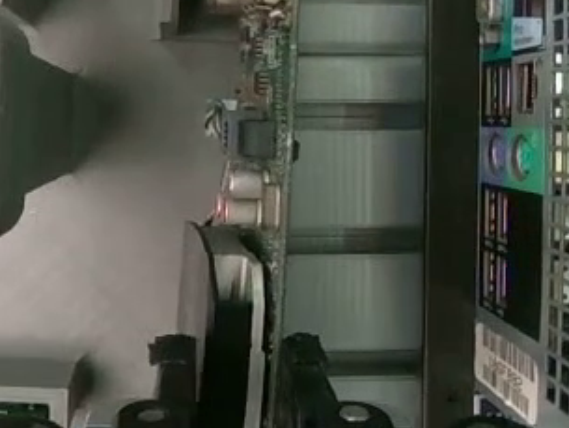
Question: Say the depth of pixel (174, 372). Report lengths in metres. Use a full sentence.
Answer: Relative to the camera, pixel (174, 372) sits at a depth of 0.132 meters.

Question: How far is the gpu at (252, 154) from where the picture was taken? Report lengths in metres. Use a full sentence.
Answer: Relative to the camera, the gpu at (252, 154) sits at a depth of 0.154 meters.

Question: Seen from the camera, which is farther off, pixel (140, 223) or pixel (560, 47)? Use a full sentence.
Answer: Comparing how far pixel (140, 223) and pixel (560, 47) are from the camera, the farther is pixel (140, 223).

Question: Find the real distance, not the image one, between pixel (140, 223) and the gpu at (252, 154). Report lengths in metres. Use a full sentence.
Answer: The vector from pixel (140, 223) to the gpu at (252, 154) has a length of 0.081 meters.

